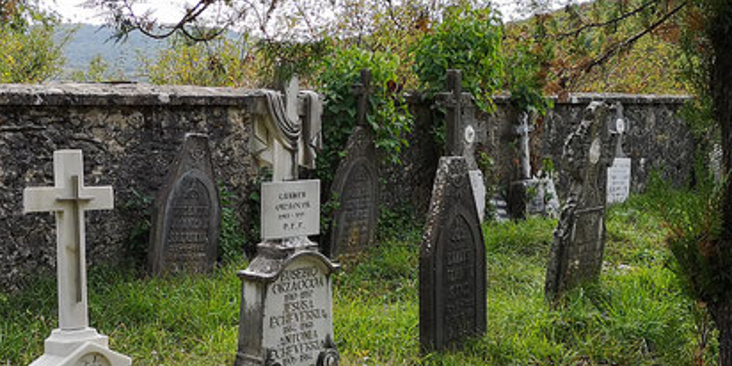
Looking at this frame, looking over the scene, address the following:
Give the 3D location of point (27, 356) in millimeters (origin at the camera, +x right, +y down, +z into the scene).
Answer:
(-2026, 1038, 5631)

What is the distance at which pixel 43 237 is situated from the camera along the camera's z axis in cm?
741

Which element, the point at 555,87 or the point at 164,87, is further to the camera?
the point at 164,87

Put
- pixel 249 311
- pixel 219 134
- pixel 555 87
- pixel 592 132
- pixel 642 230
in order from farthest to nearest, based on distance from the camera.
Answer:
pixel 642 230 → pixel 219 134 → pixel 592 132 → pixel 249 311 → pixel 555 87

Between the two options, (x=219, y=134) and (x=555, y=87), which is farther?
(x=219, y=134)

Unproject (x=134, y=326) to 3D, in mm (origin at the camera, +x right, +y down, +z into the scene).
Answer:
(-1568, 968, 6411)

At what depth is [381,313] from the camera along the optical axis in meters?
6.87

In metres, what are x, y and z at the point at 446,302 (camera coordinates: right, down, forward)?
(0.49, 0.74, 5.98)

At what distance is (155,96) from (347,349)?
321 cm

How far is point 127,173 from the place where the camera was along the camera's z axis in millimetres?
8023

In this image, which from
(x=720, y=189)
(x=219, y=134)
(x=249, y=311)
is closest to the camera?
(x=720, y=189)

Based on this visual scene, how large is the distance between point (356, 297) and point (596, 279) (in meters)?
1.79

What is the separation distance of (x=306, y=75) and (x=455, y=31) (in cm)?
724

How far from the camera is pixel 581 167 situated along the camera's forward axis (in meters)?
7.37

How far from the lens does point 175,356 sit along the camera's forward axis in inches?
231

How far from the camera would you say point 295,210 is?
5540 millimetres

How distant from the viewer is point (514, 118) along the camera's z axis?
1194 cm

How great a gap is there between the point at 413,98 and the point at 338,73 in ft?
3.92

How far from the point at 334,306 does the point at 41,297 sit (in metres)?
2.17

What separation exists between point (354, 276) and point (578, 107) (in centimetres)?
635

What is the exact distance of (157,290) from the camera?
719cm

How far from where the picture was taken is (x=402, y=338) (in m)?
6.19

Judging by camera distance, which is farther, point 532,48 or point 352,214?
point 352,214
